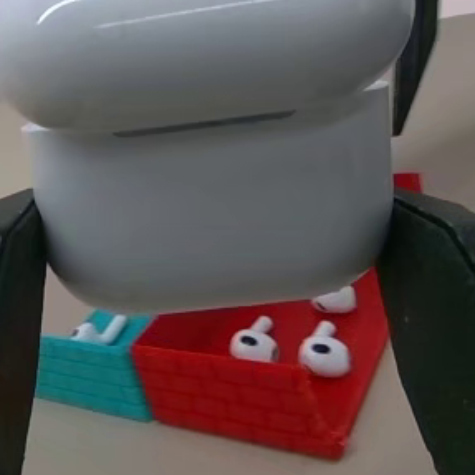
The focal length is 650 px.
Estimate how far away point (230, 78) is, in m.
0.073
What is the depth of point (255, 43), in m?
0.071
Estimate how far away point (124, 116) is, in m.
0.076
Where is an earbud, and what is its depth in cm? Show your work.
Location: (323, 355)
Edge pixels: (308, 336), (347, 372)
Span in the image = sqrt((347 - 308)^2 + (372 - 336)^2) = 53 px
True span: about 1.8 cm
Depth = focal length * true span / span in the image = 650 * 1.8 / 53 = 22.1 cm
